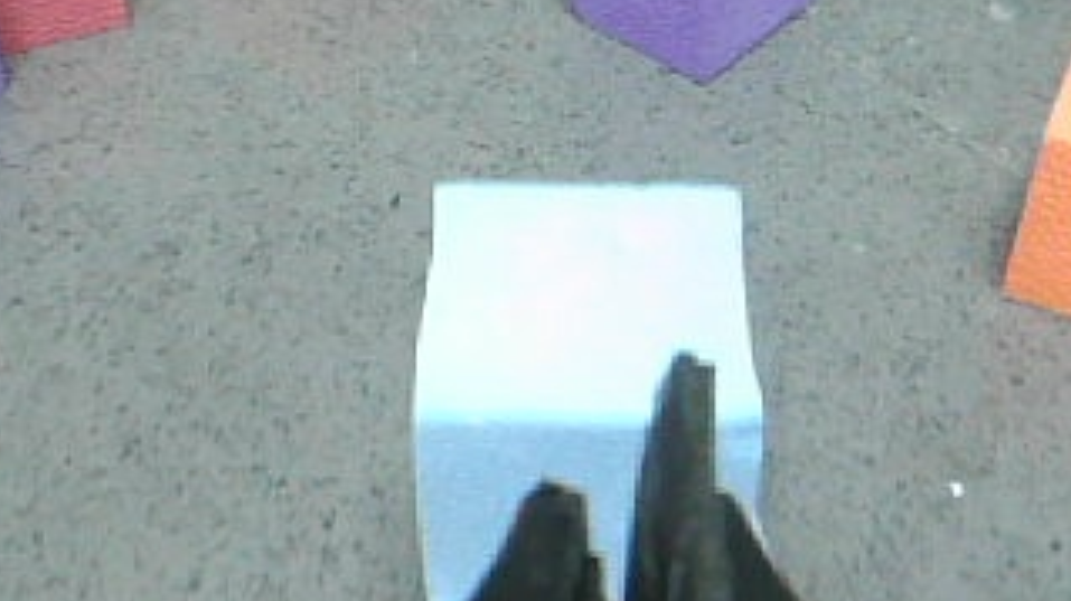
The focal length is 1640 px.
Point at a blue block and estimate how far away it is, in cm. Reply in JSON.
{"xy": [565, 290], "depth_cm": 29.7}
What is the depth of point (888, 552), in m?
0.400
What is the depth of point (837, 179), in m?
0.499
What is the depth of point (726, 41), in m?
0.527
